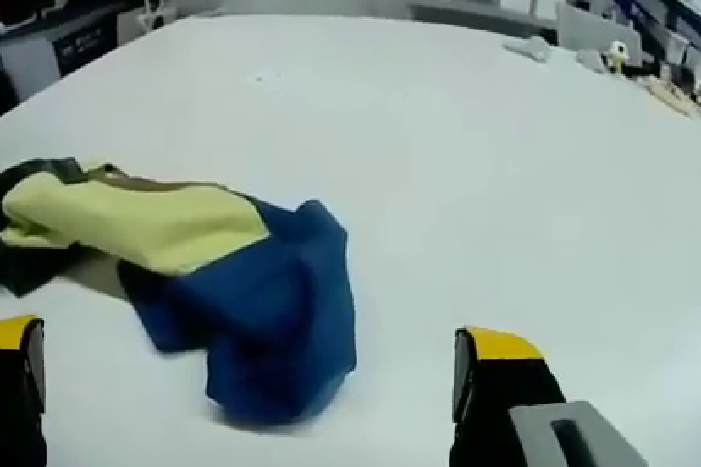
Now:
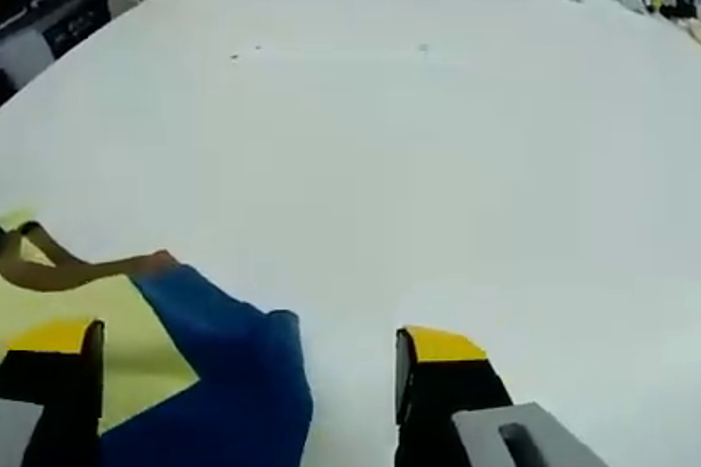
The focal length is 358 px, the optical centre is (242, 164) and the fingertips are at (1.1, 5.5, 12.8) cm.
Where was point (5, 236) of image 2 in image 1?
[87, 171]
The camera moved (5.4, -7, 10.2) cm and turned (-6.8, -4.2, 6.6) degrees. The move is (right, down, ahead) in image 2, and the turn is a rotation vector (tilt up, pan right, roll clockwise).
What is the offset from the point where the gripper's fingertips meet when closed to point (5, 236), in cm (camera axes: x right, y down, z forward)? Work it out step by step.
Same point in image 1: (87, 171)
Lens distortion: too large to triangulate
Estimated depth ≈ 22.4 cm
Right of the camera ≈ -17.9 cm
Down from the camera ≈ 5.4 cm
From the fingertips = (right, down, depth) - fingertips = (-17.9, 5.4, 22.4) - (1.1, 5.5, 12.8) = (-19.0, -0.1, 9.6) cm
Between the fingers? no
